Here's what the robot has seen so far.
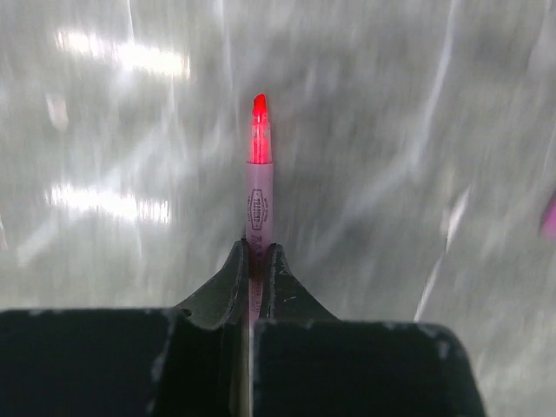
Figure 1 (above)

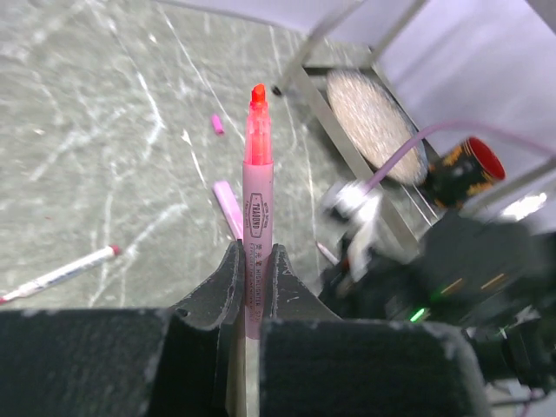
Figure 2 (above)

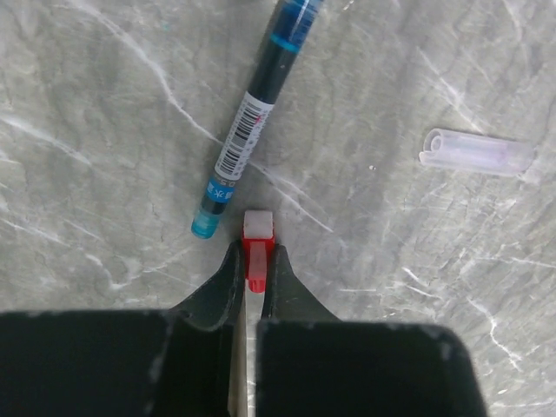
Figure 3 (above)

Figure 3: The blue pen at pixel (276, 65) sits 10 centimeters from the camera.
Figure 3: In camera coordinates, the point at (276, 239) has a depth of 15 centimeters.
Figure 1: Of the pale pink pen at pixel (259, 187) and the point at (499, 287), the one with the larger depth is the point at (499, 287).
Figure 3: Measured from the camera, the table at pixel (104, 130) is 11 centimeters away.
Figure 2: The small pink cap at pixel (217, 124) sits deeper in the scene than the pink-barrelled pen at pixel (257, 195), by 40 centimeters.
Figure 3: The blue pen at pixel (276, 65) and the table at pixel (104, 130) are 6 centimeters apart.
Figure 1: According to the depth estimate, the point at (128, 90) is 13 centimeters from the camera.
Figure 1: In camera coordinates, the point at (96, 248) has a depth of 15 centimeters.
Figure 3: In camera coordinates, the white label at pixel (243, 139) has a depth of 11 centimeters.
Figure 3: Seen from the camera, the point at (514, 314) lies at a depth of 21 centimeters.
